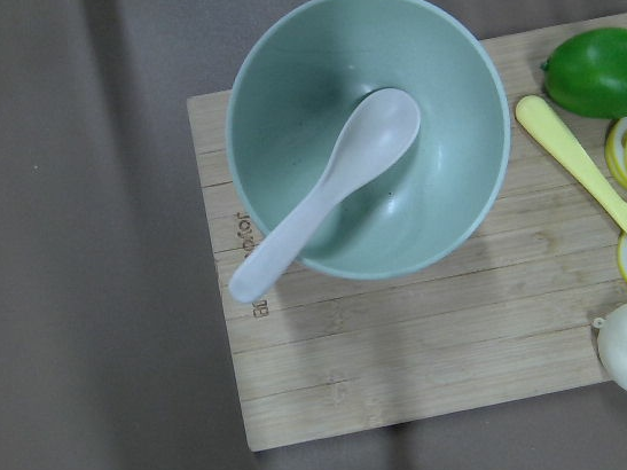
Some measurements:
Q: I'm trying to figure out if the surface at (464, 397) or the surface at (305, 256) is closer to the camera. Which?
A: the surface at (305, 256)
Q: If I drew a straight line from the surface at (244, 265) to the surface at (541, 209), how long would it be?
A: roughly 21.9 cm
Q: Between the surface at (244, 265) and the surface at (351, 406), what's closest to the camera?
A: the surface at (244, 265)
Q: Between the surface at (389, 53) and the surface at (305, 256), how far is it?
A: roughly 11.7 cm
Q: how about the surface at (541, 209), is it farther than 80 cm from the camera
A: no
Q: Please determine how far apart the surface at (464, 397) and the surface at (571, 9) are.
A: roughly 27.8 cm
